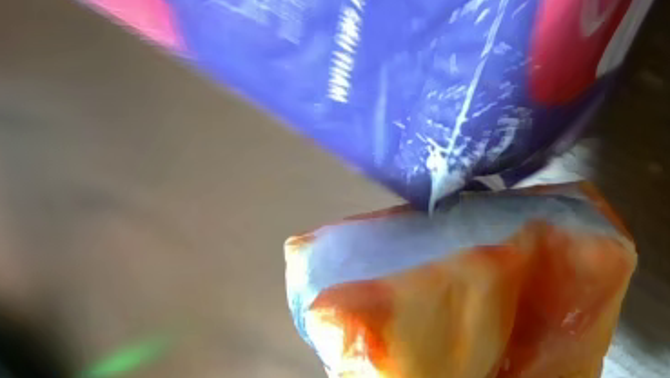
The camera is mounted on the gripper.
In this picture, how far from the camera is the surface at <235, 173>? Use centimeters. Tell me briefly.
From the lens, the surface at <235, 173> is about 19.4 centimeters away.
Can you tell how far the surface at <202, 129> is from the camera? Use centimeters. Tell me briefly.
The estimated depth of the surface at <202, 129> from the camera is 19.7 centimeters.
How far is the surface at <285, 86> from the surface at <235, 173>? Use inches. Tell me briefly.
The Euclidean distance from the surface at <285, 86> to the surface at <235, 173> measures 4.2 inches.
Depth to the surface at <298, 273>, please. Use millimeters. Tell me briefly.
Looking through the camera, the surface at <298, 273> is about 87 millimeters away.
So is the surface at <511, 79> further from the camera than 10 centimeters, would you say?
No
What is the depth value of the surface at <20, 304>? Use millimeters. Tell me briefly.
The depth of the surface at <20, 304> is 365 millimeters.
